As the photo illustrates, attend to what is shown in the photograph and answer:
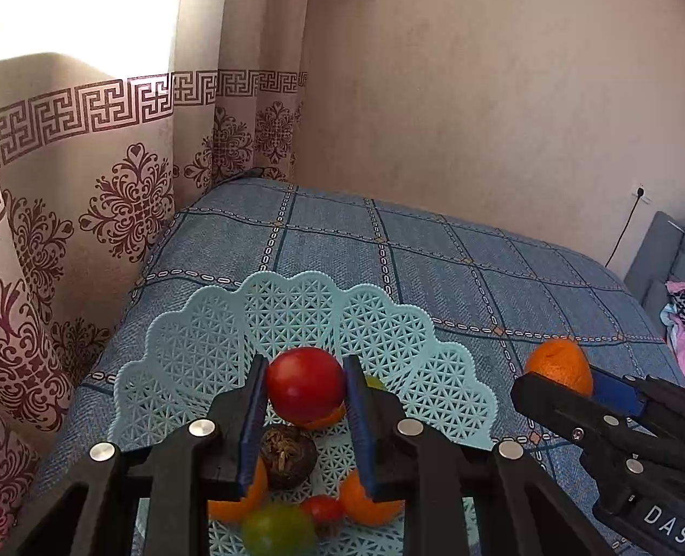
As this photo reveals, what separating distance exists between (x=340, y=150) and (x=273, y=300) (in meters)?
0.966

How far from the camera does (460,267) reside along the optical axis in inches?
16.23

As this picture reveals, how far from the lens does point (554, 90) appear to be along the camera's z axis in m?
0.887

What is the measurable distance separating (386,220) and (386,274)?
15.1 centimetres

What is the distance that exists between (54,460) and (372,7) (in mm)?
1215

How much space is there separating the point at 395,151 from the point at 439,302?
870mm

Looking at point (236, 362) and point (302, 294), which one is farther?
point (302, 294)

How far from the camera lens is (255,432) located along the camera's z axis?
0.268 feet

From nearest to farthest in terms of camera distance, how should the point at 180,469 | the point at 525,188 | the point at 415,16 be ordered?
the point at 180,469, the point at 415,16, the point at 525,188

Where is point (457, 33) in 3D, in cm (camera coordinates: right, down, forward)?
(40.2, -79.3, 82.9)

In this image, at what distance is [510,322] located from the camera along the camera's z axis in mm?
344

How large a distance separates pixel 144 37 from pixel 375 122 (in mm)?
909

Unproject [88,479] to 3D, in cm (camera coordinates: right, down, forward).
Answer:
(-5.4, 4.5, 4.7)

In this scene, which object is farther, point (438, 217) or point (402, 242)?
point (438, 217)

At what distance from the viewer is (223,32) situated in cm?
39.4

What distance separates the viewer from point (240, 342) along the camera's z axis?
21.8 cm

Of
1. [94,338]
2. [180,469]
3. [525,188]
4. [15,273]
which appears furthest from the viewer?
[525,188]

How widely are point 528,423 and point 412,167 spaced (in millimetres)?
1008

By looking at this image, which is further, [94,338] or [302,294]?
[94,338]

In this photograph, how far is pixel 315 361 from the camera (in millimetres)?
108

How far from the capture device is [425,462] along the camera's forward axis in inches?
2.64

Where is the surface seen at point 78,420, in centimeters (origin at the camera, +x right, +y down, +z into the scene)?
(-16.4, 9.2, 14.7)

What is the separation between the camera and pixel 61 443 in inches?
5.12
